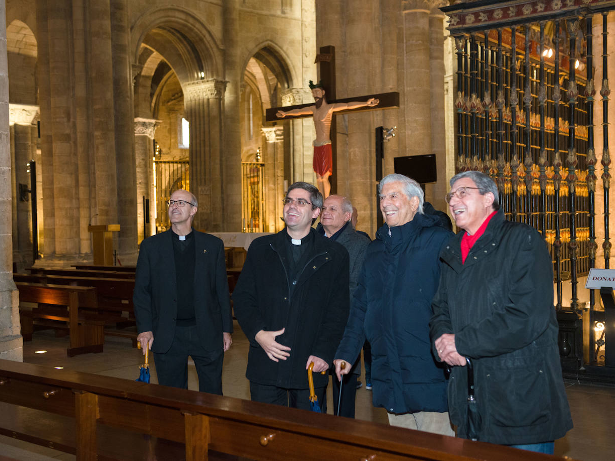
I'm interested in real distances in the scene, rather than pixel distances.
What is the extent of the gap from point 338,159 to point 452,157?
833 cm

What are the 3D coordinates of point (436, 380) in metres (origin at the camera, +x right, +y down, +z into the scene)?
(0.54, 0.63, 2.88)

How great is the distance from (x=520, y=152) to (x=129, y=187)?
8851 mm

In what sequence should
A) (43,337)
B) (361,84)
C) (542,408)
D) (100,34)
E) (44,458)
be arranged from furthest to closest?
(100,34) → (361,84) → (43,337) → (44,458) → (542,408)

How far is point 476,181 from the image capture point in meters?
2.63

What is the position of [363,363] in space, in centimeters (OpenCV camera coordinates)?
(61, 145, 750)

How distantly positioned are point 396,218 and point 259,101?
27.2 m

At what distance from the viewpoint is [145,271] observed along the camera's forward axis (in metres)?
3.94

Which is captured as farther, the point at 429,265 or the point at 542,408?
the point at 429,265

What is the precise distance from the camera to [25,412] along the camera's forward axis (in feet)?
14.9

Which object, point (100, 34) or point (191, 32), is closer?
point (100, 34)

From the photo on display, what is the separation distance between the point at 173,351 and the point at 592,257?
13.2 feet

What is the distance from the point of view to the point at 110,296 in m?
8.20

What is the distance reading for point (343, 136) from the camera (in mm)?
11046

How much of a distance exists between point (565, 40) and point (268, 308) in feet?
48.1

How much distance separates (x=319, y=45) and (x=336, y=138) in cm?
159

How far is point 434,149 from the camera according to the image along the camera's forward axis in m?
14.0

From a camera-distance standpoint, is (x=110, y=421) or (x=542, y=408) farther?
(x=110, y=421)

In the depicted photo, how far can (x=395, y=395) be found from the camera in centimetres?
286

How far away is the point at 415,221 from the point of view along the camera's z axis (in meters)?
2.99

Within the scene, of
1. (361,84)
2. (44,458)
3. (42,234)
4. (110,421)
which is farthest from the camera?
(42,234)

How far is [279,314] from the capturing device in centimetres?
325

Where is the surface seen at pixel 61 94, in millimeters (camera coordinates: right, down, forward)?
(-5353, -2957, 14833)
